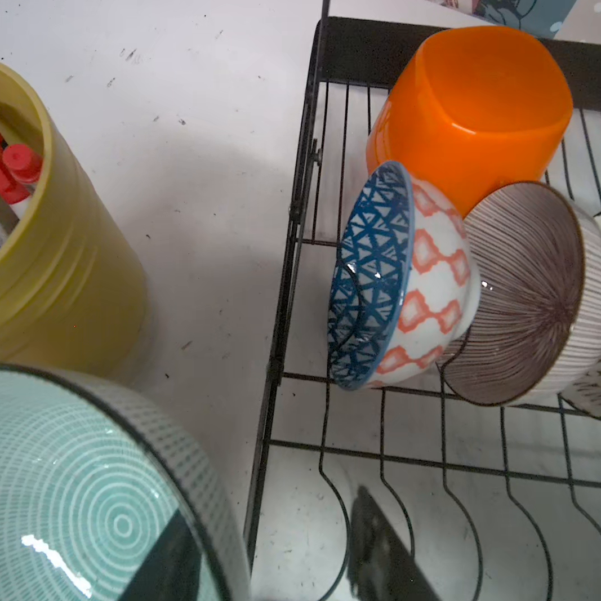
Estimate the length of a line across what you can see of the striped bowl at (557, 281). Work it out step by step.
Real size ≈ 9.5 cm
Opposite edges: (518, 399), (557, 192)
Size in the image = sqrt((557 - 518)^2 + (399 - 192)^2) = 211 px
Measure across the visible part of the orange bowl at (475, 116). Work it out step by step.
Real size ≈ 10.0 cm
Opposite edges: (399, 78), (553, 154)
Size in the image = sqrt((553 - 399)^2 + (154 - 78)^2) = 172 px
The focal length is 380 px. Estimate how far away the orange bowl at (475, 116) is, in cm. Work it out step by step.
Depth = focal length * real size / size in the image = 380 * 10.0 / 172 = 22.1 cm
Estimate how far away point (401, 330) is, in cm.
16.1
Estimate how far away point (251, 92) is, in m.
0.353
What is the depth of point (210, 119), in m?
0.340
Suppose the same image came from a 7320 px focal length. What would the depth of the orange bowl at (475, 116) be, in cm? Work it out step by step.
Depth = focal length * real size / size in the image = 7320 * 10.0 / 172 = 425.6 cm
